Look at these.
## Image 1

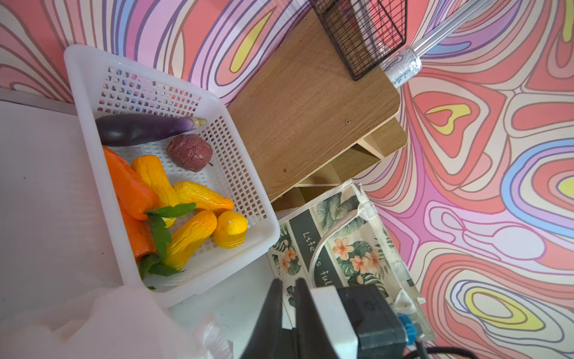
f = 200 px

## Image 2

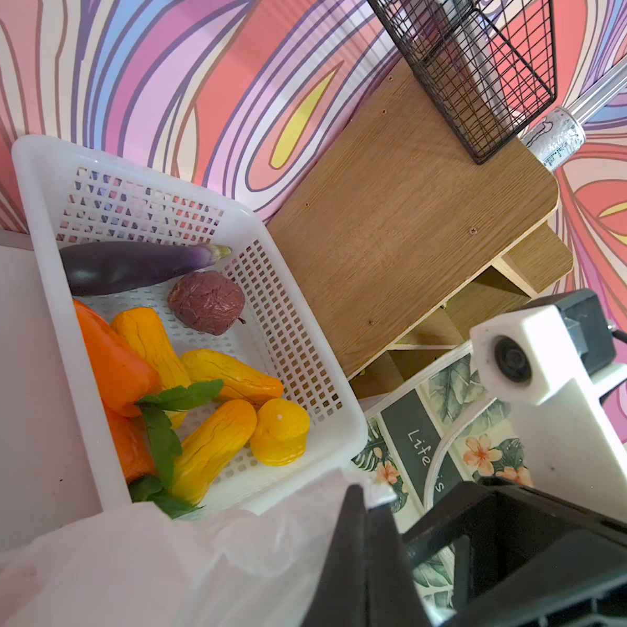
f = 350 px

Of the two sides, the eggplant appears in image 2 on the left.
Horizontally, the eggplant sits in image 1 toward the left.
